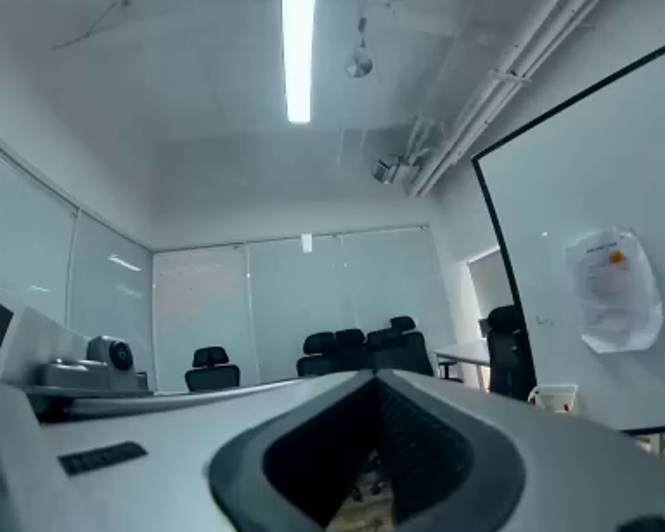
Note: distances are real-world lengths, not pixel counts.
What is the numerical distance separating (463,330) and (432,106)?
2794mm

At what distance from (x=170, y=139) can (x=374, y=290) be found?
10.620ft

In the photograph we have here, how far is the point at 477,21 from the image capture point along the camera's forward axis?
1515mm

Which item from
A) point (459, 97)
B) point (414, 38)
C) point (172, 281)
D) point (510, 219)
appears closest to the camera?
point (510, 219)

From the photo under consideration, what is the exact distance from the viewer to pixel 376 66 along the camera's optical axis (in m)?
2.174

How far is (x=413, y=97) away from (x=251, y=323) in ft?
10.460

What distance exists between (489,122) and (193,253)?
11.465ft

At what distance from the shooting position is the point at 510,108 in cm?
178.8

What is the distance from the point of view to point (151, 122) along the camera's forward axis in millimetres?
2603

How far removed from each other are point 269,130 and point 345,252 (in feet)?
6.045

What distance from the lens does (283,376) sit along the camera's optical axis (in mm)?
2792

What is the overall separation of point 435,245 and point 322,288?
1560 millimetres

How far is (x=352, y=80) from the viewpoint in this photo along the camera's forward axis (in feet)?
7.673

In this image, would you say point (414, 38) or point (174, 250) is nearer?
point (414, 38)

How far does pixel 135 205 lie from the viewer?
2.814 metres

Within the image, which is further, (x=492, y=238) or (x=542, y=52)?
(x=492, y=238)

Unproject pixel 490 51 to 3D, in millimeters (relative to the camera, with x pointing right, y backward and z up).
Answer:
(1474, -1761, 2095)

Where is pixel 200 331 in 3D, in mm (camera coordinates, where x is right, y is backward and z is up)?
(-1505, -2846, -748)

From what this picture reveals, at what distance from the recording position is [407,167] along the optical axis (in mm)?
3077

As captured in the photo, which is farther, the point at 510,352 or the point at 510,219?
the point at 510,352

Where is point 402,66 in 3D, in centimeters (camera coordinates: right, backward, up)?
(65.7, -216.3, 203.0)

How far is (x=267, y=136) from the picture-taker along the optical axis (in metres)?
3.220

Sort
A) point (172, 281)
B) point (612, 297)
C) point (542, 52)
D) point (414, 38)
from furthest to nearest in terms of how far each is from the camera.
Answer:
point (172, 281) → point (414, 38) → point (542, 52) → point (612, 297)
